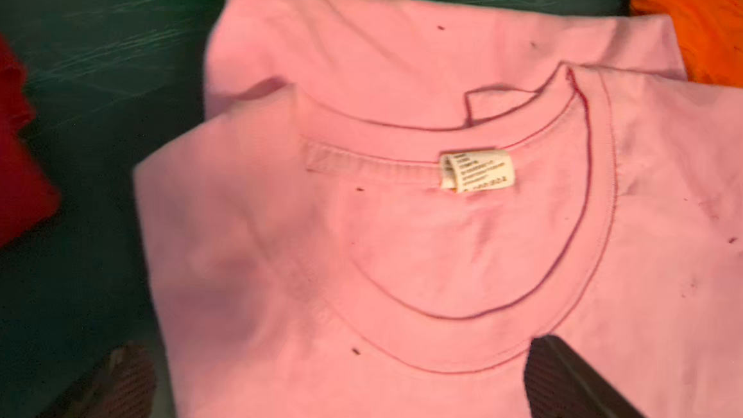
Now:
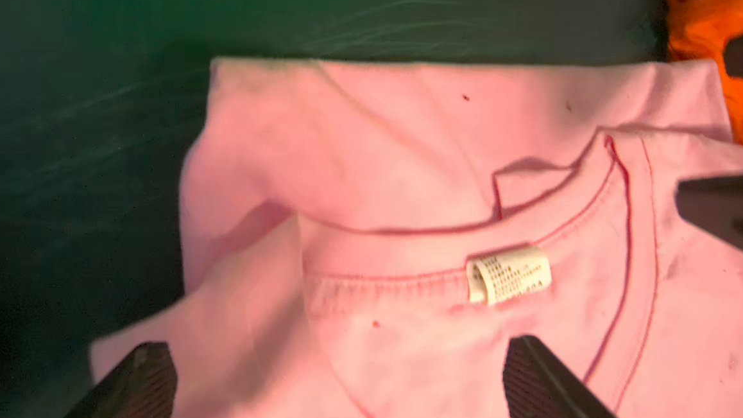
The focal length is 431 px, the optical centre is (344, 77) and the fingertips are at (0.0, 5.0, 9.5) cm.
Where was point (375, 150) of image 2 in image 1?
[362, 58]
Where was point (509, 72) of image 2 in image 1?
[480, 11]
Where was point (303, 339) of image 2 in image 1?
[298, 186]
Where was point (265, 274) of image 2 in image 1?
[268, 121]
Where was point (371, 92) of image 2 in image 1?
[359, 13]
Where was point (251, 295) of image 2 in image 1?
[256, 133]
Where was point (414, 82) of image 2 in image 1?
[396, 10]
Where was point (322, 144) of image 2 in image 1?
[318, 43]
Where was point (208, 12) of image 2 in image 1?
out of view
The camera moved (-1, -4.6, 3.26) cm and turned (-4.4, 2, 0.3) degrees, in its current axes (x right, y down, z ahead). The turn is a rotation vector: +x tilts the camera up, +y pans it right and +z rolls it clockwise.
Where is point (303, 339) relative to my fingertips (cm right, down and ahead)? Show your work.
In image 1: (298, 186)
Lens distortion: small
Without the rotation = (298, 186) rotated by (4.4, -2, -0.3) degrees = (284, 152)
Shift in y = 152 - 339 = -187 px
Pixels from centre = 152 - 77 = 75 px
Depth = (focal length * move down - pixels from centre * move ahead) / shift = (431 * (-4.6) - 75 * 3.26) / (-187) = (-1982.6 - 244.5) / (-187) = -2227.1 / (-187) = 11.9 cm
Right of the camera ~ -1.1 cm
Down from the camera ~ 6.8 cm
Offset = (right, down, depth) - fingertips = (-1.1, 6.8, 11.9) - (0.0, 5.0, 9.5) = (-1.1, 1.8, 2.4) cm
Between the fingers? no
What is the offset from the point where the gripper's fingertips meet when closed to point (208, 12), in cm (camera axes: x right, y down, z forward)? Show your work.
In image 1: out of view, so can't triangulate
Estimated depth ~ 14.4 cm
Right of the camera ~ -4.6 cm
Down from the camera ~ -2.0 cm
Offset = (right, down, depth) - fingertips = (-4.6, -2.0, 14.4) - (0.0, 5.0, 9.5) = (-4.6, -7.0, 4.9) cm
Between the fingers? no
